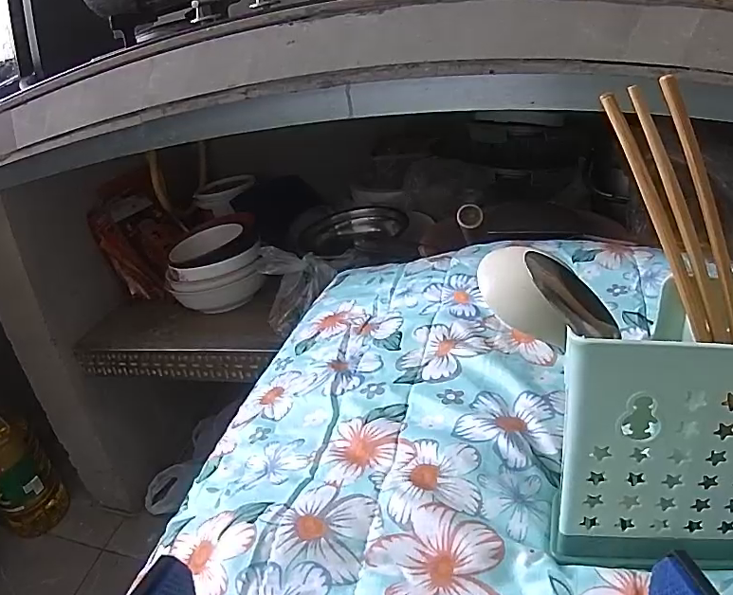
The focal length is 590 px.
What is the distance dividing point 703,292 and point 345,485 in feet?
0.720

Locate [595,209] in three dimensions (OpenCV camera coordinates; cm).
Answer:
(36.8, -15.4, 89.9)

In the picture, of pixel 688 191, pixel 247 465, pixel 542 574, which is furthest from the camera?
pixel 688 191

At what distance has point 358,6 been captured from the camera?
46.2cm

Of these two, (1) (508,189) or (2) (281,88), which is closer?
(2) (281,88)

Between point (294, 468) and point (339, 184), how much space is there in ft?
2.821

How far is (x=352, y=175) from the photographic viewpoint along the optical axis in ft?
3.338

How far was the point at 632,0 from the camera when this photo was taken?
39.2 cm

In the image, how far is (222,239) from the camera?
0.897 m

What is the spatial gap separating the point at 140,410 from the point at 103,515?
237 mm

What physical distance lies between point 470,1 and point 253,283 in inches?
22.10

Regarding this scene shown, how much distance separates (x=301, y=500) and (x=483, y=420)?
12.6 centimetres

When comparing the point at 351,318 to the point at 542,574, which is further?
the point at 351,318

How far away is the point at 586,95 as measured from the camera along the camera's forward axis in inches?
18.50

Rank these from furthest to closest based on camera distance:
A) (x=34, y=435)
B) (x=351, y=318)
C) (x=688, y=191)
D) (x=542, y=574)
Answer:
1. (x=34, y=435)
2. (x=688, y=191)
3. (x=351, y=318)
4. (x=542, y=574)

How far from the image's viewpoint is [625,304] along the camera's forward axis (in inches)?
17.62

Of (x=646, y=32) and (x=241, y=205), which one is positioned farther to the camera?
(x=241, y=205)

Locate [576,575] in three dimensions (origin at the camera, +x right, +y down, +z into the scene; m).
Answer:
(0.103, 0.136, 0.250)

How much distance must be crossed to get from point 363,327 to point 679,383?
325 mm

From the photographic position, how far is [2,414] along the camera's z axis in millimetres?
978

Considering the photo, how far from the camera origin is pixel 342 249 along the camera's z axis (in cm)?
84.2

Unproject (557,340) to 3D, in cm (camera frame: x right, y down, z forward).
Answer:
(8.8, 1.8, 25.9)

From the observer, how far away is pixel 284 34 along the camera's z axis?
0.489 metres
